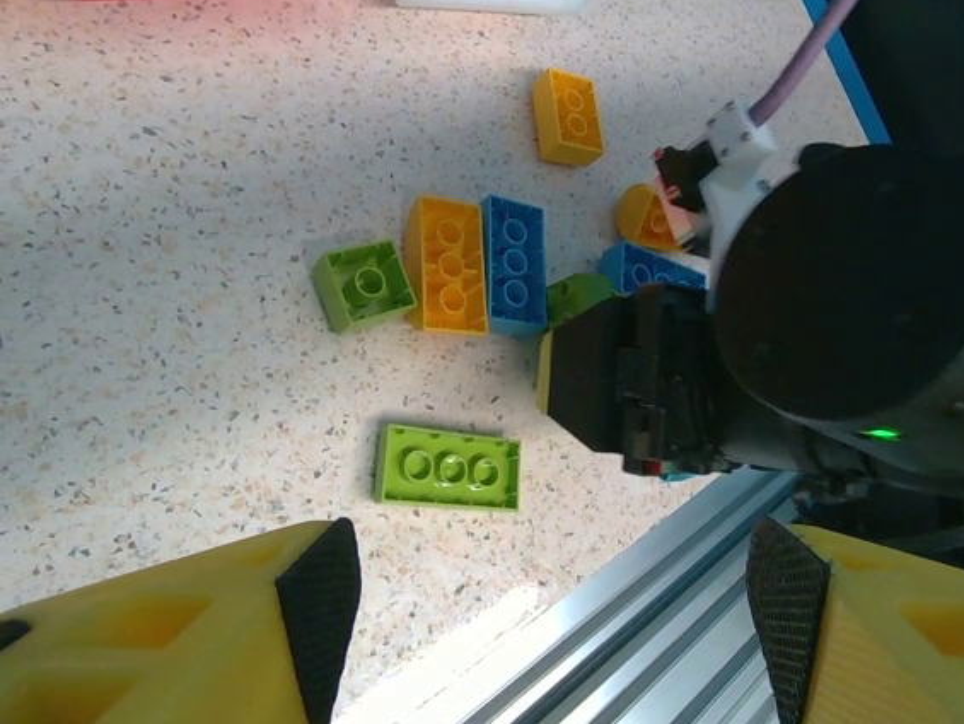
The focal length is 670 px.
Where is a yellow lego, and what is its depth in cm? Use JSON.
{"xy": [441, 250], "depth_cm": 30.2}
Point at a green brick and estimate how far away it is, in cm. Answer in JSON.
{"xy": [437, 468], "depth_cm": 28.2}
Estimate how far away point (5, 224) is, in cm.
23.0
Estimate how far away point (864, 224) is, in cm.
12.9
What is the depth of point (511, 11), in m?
0.367
